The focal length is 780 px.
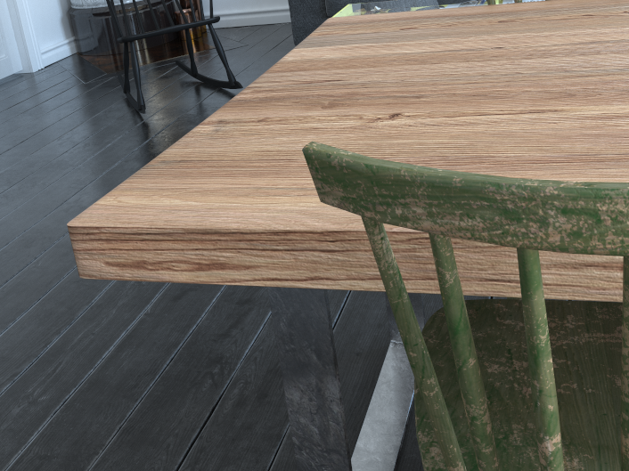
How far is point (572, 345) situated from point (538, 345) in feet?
1.38

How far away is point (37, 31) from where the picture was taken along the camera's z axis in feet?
17.0

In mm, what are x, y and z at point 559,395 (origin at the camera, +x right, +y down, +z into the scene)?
(267, 172, 907)

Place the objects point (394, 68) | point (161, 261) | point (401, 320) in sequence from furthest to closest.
1. point (394, 68)
2. point (161, 261)
3. point (401, 320)

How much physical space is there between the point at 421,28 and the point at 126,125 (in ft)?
8.14

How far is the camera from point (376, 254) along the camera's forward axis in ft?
2.06

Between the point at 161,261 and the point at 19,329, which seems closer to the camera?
the point at 161,261

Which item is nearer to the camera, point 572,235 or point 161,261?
point 572,235

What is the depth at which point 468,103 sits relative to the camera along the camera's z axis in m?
1.01

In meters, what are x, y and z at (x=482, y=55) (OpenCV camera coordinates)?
(0.27, -0.28, 1.22)

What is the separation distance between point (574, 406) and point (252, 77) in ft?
11.5

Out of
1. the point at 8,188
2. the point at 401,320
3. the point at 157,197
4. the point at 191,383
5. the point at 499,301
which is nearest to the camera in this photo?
the point at 401,320

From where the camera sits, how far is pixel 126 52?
3986 millimetres

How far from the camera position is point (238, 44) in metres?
5.08

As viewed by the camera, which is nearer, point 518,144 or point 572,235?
point 572,235

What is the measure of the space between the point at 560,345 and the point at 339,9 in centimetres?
351

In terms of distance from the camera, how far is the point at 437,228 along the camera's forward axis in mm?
567

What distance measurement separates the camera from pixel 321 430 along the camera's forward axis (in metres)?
1.17

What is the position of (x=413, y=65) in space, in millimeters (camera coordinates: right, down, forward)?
(158, -267, 1219)

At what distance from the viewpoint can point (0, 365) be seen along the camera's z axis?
1.94 meters

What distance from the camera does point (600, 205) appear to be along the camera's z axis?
504mm

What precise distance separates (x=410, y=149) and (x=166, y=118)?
2958 millimetres

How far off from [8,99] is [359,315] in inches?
131
